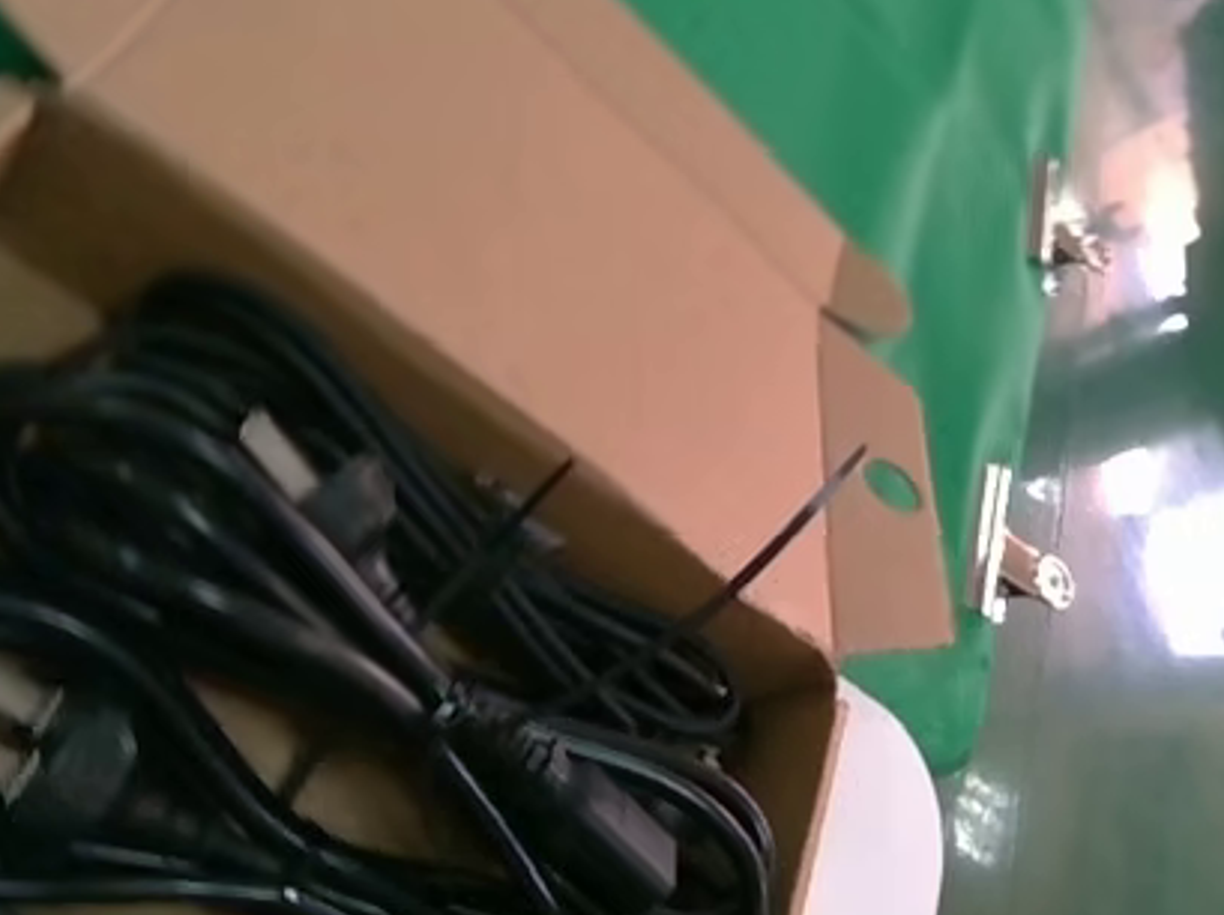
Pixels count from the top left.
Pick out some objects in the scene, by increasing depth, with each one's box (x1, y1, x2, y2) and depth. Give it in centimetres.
metal clip: [970, 463, 1074, 622]; 53.9 cm
metal clip: [1029, 158, 1110, 296]; 65.5 cm

